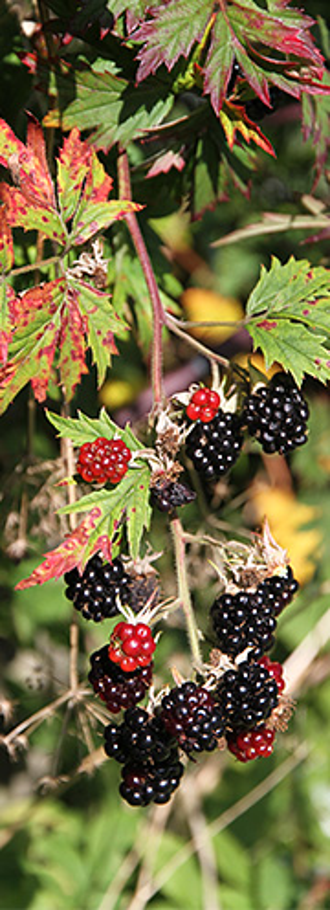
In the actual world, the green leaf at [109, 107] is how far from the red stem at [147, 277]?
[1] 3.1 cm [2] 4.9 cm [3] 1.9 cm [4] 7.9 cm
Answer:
2
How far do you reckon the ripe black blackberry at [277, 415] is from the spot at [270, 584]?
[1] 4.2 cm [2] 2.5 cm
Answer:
1
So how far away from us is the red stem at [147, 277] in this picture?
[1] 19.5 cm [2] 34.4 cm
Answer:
2
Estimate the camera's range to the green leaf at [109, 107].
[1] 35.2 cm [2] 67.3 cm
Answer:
1
